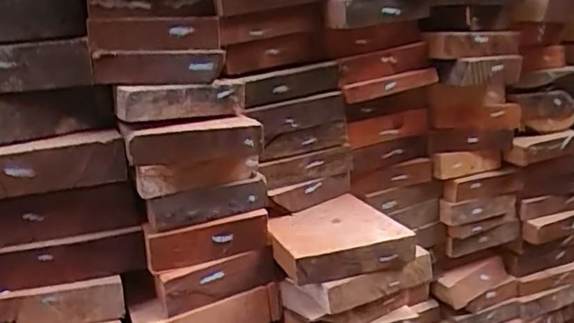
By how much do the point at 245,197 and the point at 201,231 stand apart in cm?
5.6

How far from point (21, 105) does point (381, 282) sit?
1.239 ft

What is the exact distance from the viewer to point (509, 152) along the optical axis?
72.2 centimetres

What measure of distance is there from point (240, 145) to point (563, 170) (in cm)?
50.9

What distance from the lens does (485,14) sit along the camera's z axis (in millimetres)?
642

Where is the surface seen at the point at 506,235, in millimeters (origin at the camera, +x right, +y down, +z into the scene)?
(313, 106, 765)

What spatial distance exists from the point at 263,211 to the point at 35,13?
0.279 meters

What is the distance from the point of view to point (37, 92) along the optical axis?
1.611 feet

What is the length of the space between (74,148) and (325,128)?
0.267 meters

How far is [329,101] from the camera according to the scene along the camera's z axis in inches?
23.68

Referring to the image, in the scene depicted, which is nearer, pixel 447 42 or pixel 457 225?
pixel 447 42

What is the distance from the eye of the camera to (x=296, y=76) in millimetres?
565

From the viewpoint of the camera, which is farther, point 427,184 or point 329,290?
point 427,184

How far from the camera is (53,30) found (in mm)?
484

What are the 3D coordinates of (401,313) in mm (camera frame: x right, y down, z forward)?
(120, 159, 563)

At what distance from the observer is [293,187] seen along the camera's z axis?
0.600m

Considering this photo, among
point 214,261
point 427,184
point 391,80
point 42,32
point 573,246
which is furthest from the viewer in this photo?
point 573,246

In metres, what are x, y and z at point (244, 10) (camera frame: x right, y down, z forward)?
(-0.044, -0.158, 0.562)

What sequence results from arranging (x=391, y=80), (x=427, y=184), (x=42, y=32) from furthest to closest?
(x=427, y=184), (x=391, y=80), (x=42, y=32)

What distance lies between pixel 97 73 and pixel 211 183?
5.80 inches

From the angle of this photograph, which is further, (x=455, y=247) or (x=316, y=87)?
(x=455, y=247)

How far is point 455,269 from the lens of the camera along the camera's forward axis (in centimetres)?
76.3

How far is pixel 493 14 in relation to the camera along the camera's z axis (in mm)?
647
